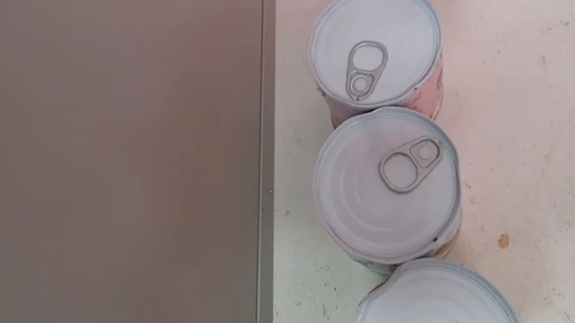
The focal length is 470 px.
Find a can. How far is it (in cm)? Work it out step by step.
Location: (374, 46)
Opposite edges: (308, 58), (442, 47)
Size in pixels = sqrt((442 - 308)^2 + (58 - 47)^2) = 134 px
True size ≈ 7.5 cm
Depth = focal length * true size / size in pixels = 470 * 7.5 / 134 = 26.3 cm
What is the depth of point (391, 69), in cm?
25.4
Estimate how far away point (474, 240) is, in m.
0.27
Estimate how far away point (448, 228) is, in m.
0.22
